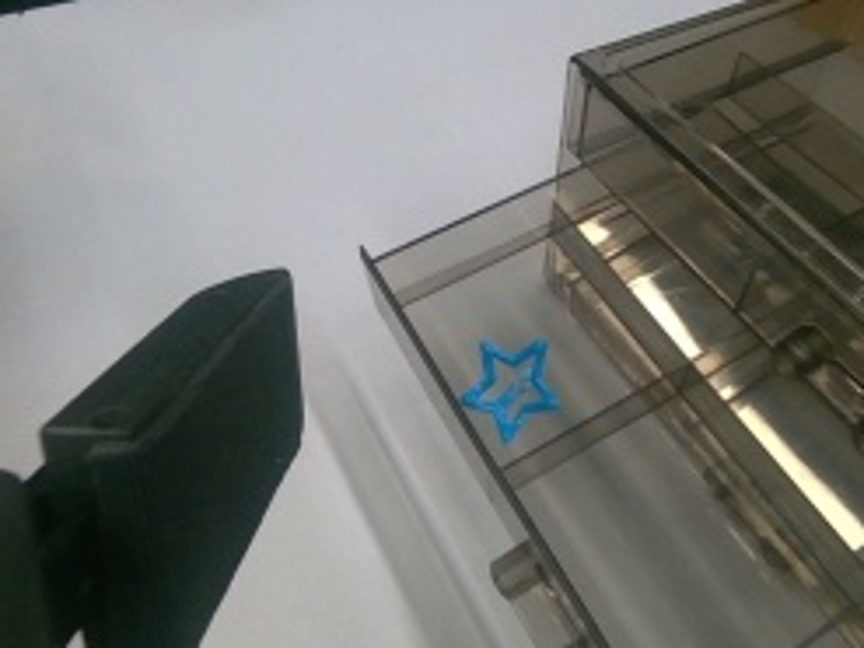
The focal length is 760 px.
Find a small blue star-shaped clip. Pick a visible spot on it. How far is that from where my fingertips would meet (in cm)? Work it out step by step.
Where the fingertips would meet: at (566, 306), depth: about 11.2 cm
Small blue star-shaped clip: at (526, 397), depth: about 26.9 cm
Ahead = object depth - fingertip depth = 26.9 - 11.2 = 15.7 cm
Right of the fingertips: about -0.2 cm
Down from the fingertips: about 4.1 cm
Straight-line distance = sqrt(ahead^2 + right^2 + down^2) = sqrt(15.7^2 + (-0.2)^2 + 4.1^2) = 16.2 cm
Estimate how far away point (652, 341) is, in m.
0.235
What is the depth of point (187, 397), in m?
0.067
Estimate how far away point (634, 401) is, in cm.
25.9
